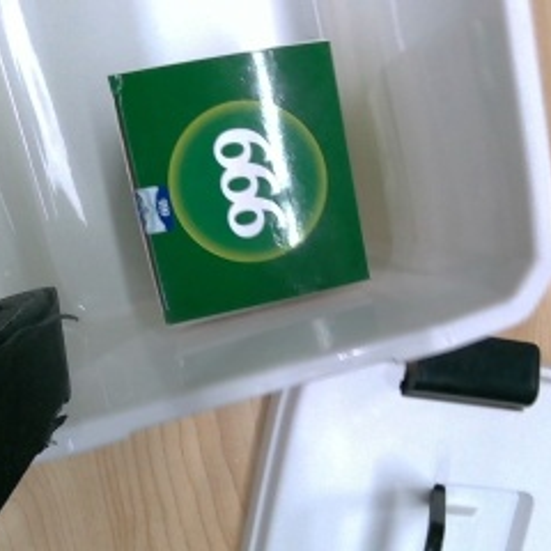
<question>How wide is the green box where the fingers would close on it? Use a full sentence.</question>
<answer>The breadth of the green box is about 7.1 cm.</answer>
